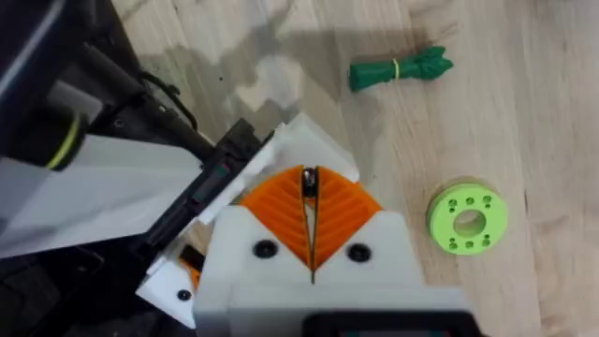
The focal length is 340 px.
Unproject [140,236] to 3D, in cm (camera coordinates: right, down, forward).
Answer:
(-10.1, 4.5, 21.1)

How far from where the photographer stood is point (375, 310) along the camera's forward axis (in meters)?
0.099

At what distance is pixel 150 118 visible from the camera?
203mm

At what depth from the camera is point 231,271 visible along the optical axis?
118mm

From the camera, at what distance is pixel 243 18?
1.156 feet

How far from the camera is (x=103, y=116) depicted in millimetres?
193

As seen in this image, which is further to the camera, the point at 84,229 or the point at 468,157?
the point at 468,157

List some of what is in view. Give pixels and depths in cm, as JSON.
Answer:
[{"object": "small dark screw", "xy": [307, 183], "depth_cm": 16.8}, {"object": "green vegetable", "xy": [402, 69], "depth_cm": 34.4}]

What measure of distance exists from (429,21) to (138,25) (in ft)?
0.985

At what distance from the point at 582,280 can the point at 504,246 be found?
0.119 m

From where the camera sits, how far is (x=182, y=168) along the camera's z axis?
0.613 feet

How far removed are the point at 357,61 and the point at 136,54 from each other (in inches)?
9.32

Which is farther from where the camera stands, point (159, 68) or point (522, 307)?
point (522, 307)

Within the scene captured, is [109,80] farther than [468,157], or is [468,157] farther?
[468,157]

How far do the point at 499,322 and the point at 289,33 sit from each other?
46.2cm

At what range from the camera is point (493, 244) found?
42.7 centimetres

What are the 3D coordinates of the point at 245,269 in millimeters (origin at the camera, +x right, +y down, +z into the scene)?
(-20, 37, 119)

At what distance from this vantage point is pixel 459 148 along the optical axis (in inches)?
15.37
